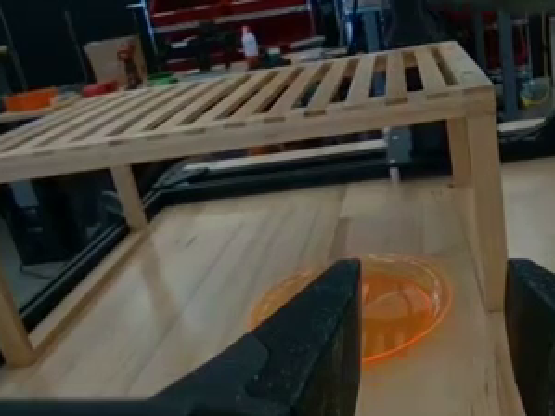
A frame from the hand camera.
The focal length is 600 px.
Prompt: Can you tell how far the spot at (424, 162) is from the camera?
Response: From the viewpoint of this photo, the spot at (424, 162) is 73.9 centimetres away.

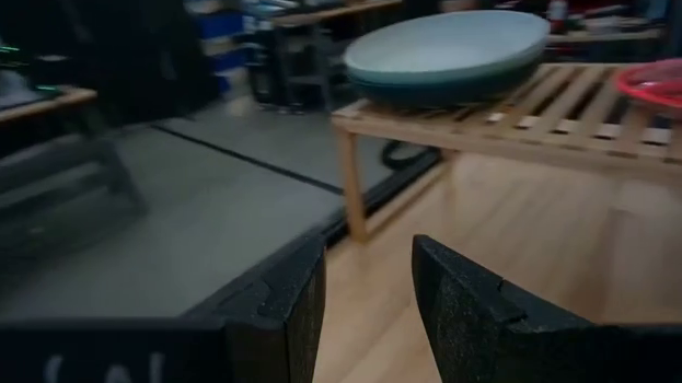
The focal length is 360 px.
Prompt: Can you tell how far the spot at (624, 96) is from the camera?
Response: From the viewpoint of this photo, the spot at (624, 96) is 29.8 centimetres away.

